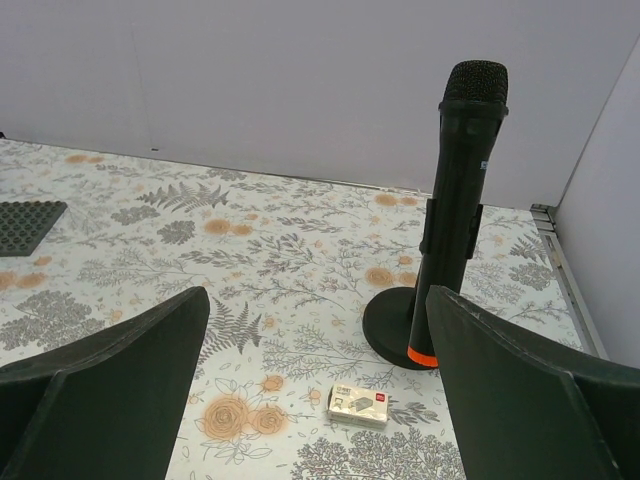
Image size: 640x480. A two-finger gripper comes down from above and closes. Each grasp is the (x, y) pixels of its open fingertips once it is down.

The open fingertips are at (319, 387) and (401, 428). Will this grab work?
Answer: Yes

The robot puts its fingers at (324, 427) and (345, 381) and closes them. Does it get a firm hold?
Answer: Yes

